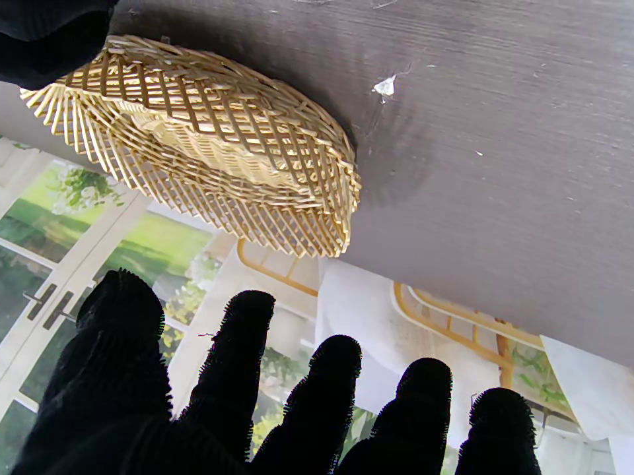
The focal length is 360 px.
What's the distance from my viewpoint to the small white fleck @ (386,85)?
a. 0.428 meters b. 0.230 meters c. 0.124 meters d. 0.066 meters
b. 0.230 meters
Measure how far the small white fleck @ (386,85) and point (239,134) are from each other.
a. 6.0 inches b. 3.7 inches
b. 3.7 inches
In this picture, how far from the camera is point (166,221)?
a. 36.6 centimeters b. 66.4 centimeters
b. 66.4 centimeters
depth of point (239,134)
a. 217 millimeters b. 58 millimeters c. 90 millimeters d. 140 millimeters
a. 217 millimeters
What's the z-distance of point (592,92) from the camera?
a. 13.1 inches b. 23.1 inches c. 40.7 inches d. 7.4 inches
d. 7.4 inches
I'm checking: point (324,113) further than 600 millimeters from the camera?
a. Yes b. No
b. No
